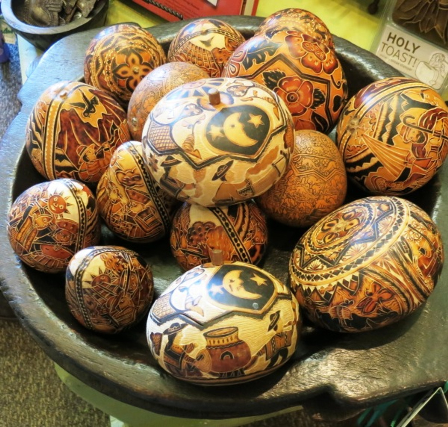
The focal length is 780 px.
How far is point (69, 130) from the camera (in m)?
0.71
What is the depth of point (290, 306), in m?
0.63
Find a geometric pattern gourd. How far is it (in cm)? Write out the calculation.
Location: (223, 324)
Opposite edges: (148, 334), (298, 314)
Size in pixels = √((298 − 148)² + (334 − 314)²) = 151 px
True size ≈ 11.8 cm
Distance = focal length × true size ÷ size in pixels = 780 × 11.8 ÷ 151 = 61.0 cm
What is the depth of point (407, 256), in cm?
62.2
